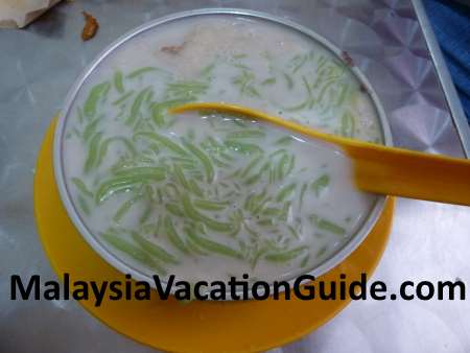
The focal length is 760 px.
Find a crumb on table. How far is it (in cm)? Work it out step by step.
Position in the image: (89, 26)
Edge pixels: (88, 40), (90, 15)
Size in the image = √((90 − 88)² + (40 − 15)²) = 25 px
Real size ≈ 1.6 cm
Depth = focal length × real size / size in the image = 760 × 1.6 / 25 = 48.6 cm
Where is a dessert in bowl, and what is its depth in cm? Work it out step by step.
Position in the image: (217, 157)
Edge pixels: (54, 150), (390, 141)
Size in the image = √((390 − 54)² + (150 − 141)²) = 336 px
Real size ≈ 15.0 cm
Depth = focal length × real size / size in the image = 760 × 15.0 / 336 = 33.9 cm
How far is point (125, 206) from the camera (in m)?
0.325
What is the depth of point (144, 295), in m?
0.351
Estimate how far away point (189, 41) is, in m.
0.374
